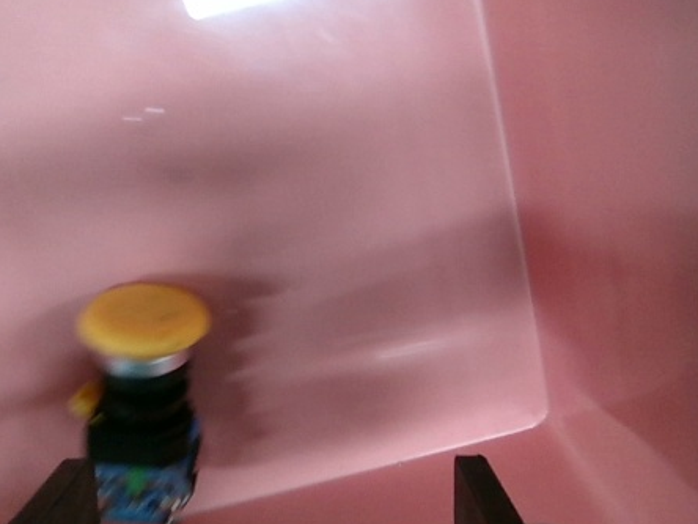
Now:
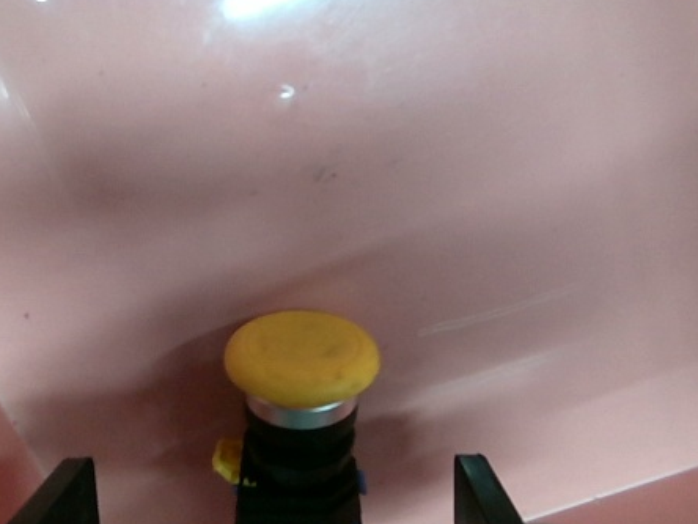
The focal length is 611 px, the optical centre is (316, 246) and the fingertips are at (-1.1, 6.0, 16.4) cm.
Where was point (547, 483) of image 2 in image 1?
[362, 447]
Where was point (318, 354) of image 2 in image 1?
[155, 317]
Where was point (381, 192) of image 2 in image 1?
[223, 194]
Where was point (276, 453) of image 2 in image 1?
[117, 395]
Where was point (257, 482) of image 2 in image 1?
[106, 417]
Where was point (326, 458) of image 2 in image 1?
[159, 402]
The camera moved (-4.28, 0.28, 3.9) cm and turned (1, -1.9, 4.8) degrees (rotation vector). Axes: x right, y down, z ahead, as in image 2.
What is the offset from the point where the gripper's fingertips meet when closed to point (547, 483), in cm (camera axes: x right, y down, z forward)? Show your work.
In image 1: (362, 447)
Lens distortion: small
With the camera's turn undone = (362, 447) rotated by (-1, 1.9, -4.8) degrees = (400, 454)
Disparity in x = 400 − 547 = -147 px
Pixels from centre = 400 − 316 = 84 px
Depth = (focal length × move right − pixels from centre × move ahead) / disparity = (611 × (-4.28) − 84 × 3.9) / (-147) = (-2615.08 − 327.6) / (-147) = -2942.68 / (-147) = 20.0 cm
Right of the camera = (x − centre x) × depth / focal length = (547 − 316) × 20.0 / 611 = 7.6 cm
Down from the camera = (y − centre y) × depth / focal length = (483 − 246) × 20.0 / 611 = 7.8 cm
From the fingertips = (right, down, depth) − fingertips = (7.6, 7.8, 20.0) − (-1.1, 6.0, 16.4) = (8.7, 1.8, 3.6) cm
If I closed now, would that point be between the fingertips? no
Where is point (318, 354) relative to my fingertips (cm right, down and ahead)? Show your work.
In image 1: (155, 317)
Lens distortion: small
With the camera's turn undone = (155, 317) rotated by (-1, 1.9, -4.8) degrees = (183, 340)
Disparity in x = 183 − 318 = -135 px
Pixels from centre = 183 − 316 = -133 px
Depth = (focal length × move right − pixels from centre × move ahead) / disparity = (611 × (-4.28) − (-133) × 3.9) / (-135) = (-2615.08 − (-518.7)) / (-135) = -2096.38 / (-135) = 15.5 cm
Right of the camera = (x − centre x) × depth / focal length = (318 − 316) × 15.5 / 611 = 0.1 cm
Down from the camera = (y − centre y) × depth / focal length = (354 − 246) × 15.5 / 611 = 2.7 cm
From the fingertips = (right, down, depth) − fingertips = (0.1, 2.7, 15.5) − (-1.1, 6.0, 16.4) = (1.2, -3.3, -0.9) cm
If I closed now, would that point be between the fingertips? no
